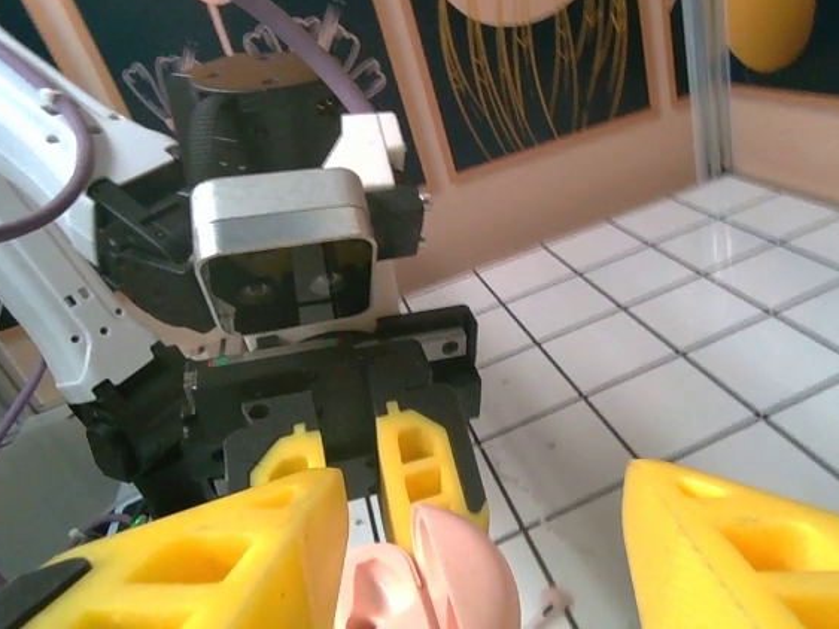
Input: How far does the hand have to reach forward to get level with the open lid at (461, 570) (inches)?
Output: 0.6 inches
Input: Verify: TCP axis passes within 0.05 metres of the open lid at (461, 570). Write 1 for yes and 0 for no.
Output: 1
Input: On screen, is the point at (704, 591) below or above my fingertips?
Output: below
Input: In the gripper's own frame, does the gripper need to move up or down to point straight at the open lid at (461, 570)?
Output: down
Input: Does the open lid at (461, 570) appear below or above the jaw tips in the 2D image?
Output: below
